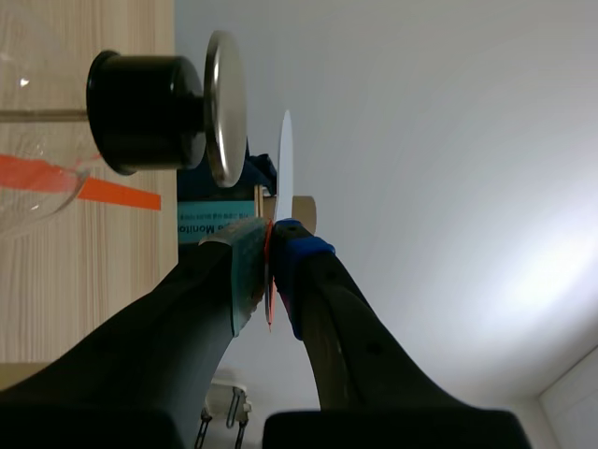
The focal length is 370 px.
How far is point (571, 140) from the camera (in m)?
0.997
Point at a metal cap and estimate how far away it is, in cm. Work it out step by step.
Location: (225, 102)
Opposite edges: (225, 32), (225, 186)
Apparent span = 186 - 32 = 154 px
True span ≈ 4.6 cm
Depth = focal length * true span / apparent span = 370 * 4.6 / 154 = 11.1 cm
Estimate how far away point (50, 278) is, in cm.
25.4
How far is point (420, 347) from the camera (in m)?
1.846
